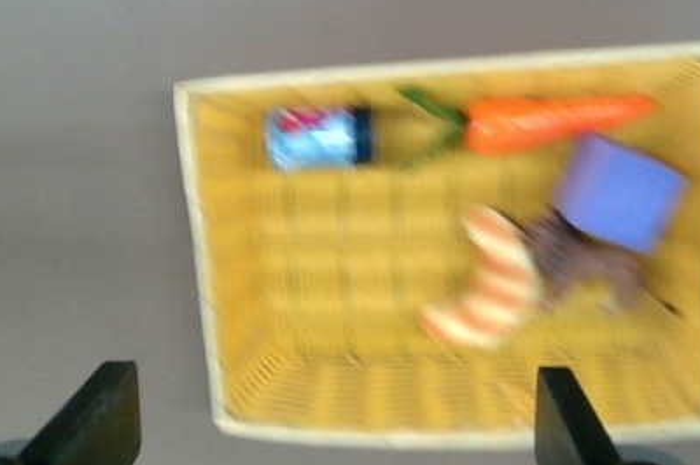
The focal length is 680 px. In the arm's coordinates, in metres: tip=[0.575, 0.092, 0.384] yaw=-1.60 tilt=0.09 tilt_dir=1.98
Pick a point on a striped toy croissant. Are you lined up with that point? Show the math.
Striped toy croissant: at (503, 294)
Going straight down, the gripper lands at: (410, 136)
Gap right in the picture ≈ 0.073 m
Gap up in the picture ≈ -0.121 m
Picture right, in the arm's axes = (cos(yaw), sin(yaw)) = (cos(-1.60), sin(-1.60)) = (-0.029, -1.000)
Picture up, in the arm's axes = (-sin(yaw), cos(yaw)) = (1.000, -0.029)
Move = gap right × picture right + gap up × picture up = 0.073 × (-0.029, -1.000) + (-0.121) × (1.000, -0.029) = (-0.123, -0.069) m
New position = tip + move = (0.575, 0.092) + (-0.123, -0.069) = (0.452, 0.023) m
Length of the move = √((-0.123)² + (-0.069)²) = 0.141 m
Lined up (within 0.02 m)? 0.141 ≥ 0.02, so no
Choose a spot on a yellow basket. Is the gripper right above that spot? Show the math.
Yellow basket: at (321, 263)
Going straight down, the gripper lands at: (410, 136)
Gap right in the picture ≈ -0.076 m
Gap up in the picture ≈ -0.108 m
Picture right, in the arm's axes = (cos(yaw), sin(yaw)) = (cos(-1.60), sin(-1.60)) = (-0.029, -1.000)
Picture up, in the arm's axes = (-sin(yaw), cos(yaw)) = (1.000, -0.029)
Move = gap right × picture right + gap up × picture up = -0.076 × (-0.029, -1.000) + (-0.108) × (1.000, -0.029) = (-0.106, 0.079) m
New position = tip + move = (0.575, 0.092) + (-0.106, 0.079) = (0.469, 0.171) m
Length of the move = √((-0.106)² + 0.079²) = 0.132 m
Lined up (within 0.02 m)? 0.132 ≥ 0.02, so no
